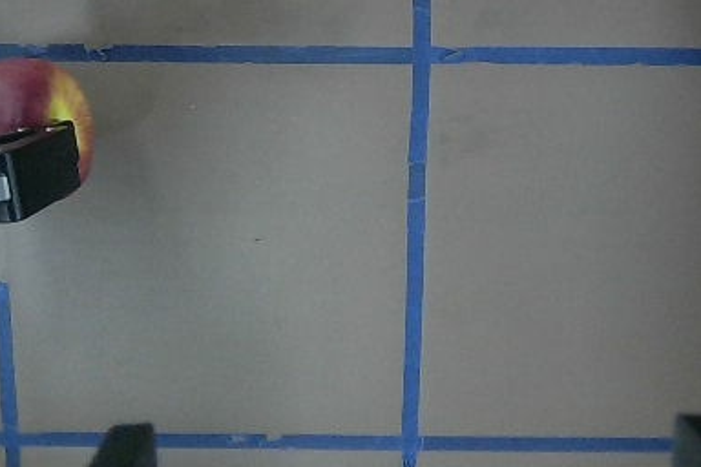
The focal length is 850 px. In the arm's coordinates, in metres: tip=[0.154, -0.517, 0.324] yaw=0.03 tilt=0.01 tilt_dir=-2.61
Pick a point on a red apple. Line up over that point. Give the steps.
Red apple: pixel (4, 95)
Spot straight below the gripper: (373, 166)
Gap right in the picture ~ -0.180 m
Gap up in the picture ~ 0.050 m
Picture right, in the arm's axes = (cos(yaw), sin(yaw)) = (cos(0.03), sin(0.03)) = (1.000, 0.030)
Picture up, in the arm's axes = (-sin(yaw), cos(yaw)) = (-0.030, 1.000)
Move = gap right * picture right + gap up * picture up = -0.180 * (1.000, 0.030) + 0.050 * (-0.030, 1.000) = (-0.181, 0.045) m
Goal = tip + move = (0.154, -0.517) + (-0.181, 0.045) = (-0.027, -0.472) m
Distance to move = sqrt((-0.181)**2 + 0.045**2) = 0.187 m
Lined up already (within 0.02 m)? 0.187 >= 0.02, so no
